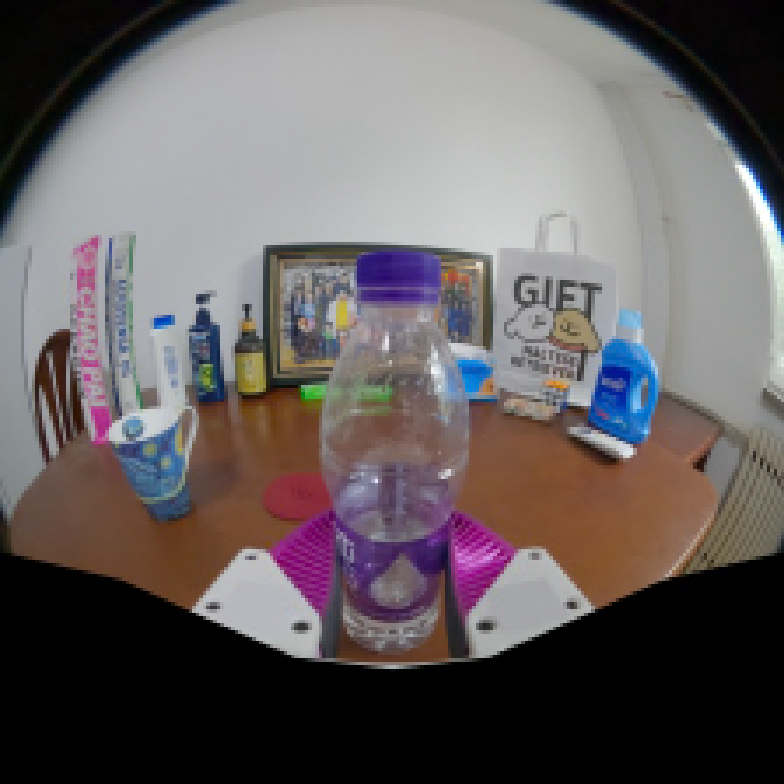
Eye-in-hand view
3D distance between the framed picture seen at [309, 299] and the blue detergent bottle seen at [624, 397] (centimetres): 70.9
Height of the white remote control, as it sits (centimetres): 2.4
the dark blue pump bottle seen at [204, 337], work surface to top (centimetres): 22.7
